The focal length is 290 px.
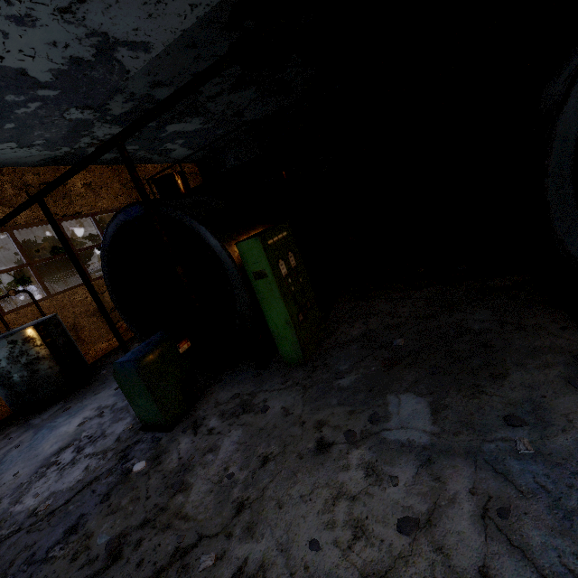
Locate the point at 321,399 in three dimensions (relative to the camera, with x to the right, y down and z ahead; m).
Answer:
(0.48, 1.62, 4.23)

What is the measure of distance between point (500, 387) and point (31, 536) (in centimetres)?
614

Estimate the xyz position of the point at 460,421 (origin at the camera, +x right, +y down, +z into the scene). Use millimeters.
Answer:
(1849, 1430, 3123)

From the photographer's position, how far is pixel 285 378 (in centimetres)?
507

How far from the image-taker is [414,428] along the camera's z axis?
10.6 feet

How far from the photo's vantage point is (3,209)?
29.7 feet

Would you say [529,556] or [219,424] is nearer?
[529,556]

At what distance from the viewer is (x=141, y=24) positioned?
567cm

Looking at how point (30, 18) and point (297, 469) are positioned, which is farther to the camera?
point (30, 18)

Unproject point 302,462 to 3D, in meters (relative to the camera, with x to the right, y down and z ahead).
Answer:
(0.15, 2.00, 3.33)

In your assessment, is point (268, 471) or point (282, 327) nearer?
point (268, 471)

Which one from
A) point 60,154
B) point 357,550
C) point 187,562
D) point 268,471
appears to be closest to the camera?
point 357,550

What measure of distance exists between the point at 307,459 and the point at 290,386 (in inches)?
59.8

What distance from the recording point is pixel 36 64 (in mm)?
5688

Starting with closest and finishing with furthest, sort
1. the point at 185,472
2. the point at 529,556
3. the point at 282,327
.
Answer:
the point at 529,556 → the point at 185,472 → the point at 282,327

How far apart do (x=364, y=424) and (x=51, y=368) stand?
8.47 meters

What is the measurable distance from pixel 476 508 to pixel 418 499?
1.43 ft

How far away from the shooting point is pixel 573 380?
306 cm

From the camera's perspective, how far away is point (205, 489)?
3.46 meters

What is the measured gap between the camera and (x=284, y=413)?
424 cm

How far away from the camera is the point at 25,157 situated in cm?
916

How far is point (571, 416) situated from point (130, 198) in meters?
15.3

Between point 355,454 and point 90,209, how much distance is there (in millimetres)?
12915
